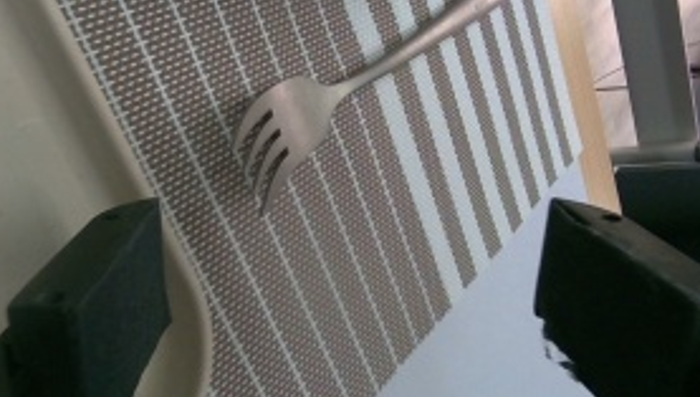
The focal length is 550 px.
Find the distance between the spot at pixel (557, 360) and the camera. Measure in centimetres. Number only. 30.2
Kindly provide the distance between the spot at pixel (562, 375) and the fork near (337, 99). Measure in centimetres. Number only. 21.9
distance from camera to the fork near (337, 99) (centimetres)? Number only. 17.2
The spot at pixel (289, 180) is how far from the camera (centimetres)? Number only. 16.0
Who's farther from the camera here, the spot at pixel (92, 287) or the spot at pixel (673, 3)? spot at pixel (673, 3)
